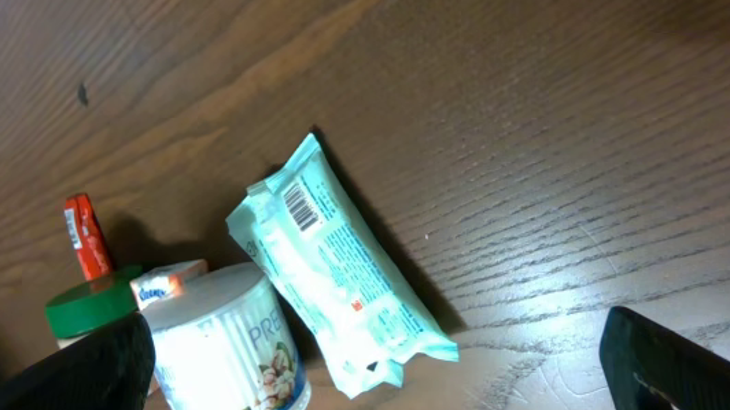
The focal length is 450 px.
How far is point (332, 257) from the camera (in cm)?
22.8
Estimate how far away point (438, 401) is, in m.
0.25
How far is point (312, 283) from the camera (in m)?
0.23
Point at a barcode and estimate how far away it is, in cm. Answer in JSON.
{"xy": [305, 215], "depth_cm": 23.1}
